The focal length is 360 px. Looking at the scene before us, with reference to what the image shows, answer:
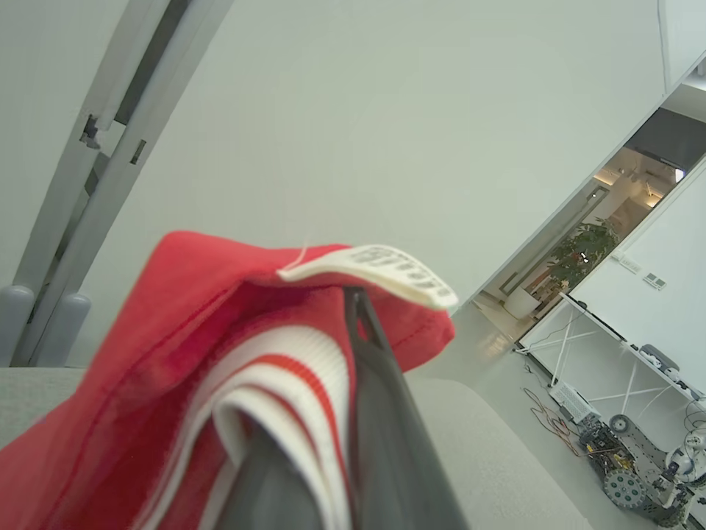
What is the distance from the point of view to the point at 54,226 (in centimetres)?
44.7

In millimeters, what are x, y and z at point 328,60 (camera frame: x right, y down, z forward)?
(-34, -284, 494)

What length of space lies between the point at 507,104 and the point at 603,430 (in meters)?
2.613

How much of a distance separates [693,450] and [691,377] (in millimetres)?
813

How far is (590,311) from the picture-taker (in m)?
3.330

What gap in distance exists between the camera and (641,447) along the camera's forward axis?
2239 millimetres

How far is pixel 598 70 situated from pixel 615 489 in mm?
2341

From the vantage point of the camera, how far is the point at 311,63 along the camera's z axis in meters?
0.486

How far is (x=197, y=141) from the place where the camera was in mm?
478

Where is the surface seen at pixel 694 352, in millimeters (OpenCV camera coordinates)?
(2496, 643, 2691)

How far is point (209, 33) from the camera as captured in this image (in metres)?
0.413

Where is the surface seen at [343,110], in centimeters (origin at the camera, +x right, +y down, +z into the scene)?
(-1.4, -23.8, 55.1)

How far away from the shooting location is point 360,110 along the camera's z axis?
0.565 metres

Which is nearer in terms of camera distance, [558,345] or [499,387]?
[499,387]

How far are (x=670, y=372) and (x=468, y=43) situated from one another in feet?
10.691

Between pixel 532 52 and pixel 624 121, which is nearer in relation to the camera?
pixel 532 52

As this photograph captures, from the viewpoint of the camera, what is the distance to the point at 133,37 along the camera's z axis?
0.376 metres

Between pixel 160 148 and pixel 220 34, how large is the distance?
16.3 cm

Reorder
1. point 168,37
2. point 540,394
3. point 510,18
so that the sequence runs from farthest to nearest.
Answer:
point 540,394, point 510,18, point 168,37

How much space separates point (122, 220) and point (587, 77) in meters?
0.932

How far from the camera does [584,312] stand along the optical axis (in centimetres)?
332.4

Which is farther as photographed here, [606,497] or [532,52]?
[606,497]

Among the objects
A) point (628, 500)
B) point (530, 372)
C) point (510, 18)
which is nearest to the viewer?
point (510, 18)
